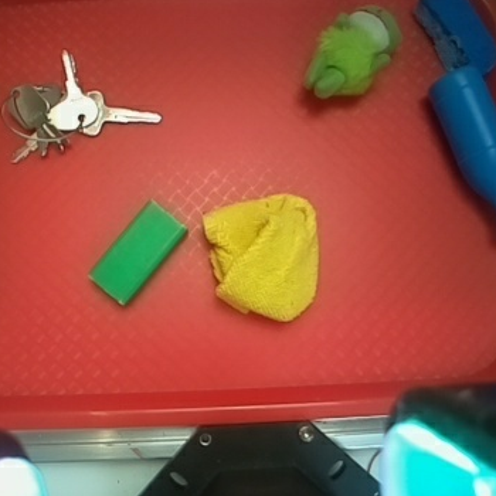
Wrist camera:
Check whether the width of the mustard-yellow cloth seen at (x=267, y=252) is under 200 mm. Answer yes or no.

Yes.

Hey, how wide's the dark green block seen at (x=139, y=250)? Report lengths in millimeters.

31

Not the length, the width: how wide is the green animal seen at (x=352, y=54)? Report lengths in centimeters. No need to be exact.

4

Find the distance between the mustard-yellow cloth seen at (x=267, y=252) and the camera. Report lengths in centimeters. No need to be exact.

27

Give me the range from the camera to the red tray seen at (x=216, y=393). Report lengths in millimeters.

291

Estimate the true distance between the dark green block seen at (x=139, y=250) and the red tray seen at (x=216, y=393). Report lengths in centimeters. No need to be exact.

10

